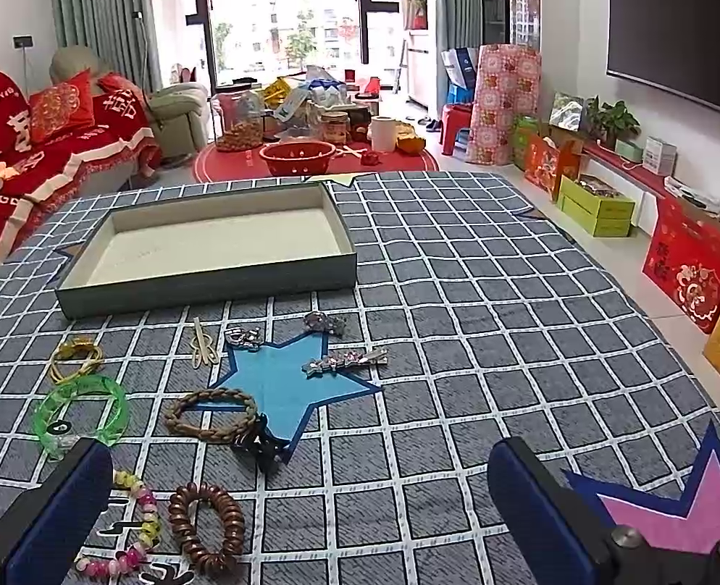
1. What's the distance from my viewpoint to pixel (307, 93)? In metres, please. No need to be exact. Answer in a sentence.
Pixel (307, 93) is at a depth of 1.39 meters.
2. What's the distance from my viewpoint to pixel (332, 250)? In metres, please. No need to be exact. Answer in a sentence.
The camera is separated from pixel (332, 250) by 0.48 meters.
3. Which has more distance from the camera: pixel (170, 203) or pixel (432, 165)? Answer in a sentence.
Measured from the camera, the farther of pixel (432, 165) and pixel (170, 203) is pixel (432, 165).
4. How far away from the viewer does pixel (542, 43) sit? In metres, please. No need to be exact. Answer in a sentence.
The scene depth at pixel (542, 43) is 2.31 meters.
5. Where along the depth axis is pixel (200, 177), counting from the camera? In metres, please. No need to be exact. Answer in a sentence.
Measured from the camera, pixel (200, 177) is 1.10 meters away.
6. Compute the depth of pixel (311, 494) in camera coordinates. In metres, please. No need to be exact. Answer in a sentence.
The distance from the camera to pixel (311, 494) is 0.23 meters.
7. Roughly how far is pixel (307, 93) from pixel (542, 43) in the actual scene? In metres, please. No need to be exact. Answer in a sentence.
The real-world distance between pixel (307, 93) and pixel (542, 43) is approximately 1.86 meters.
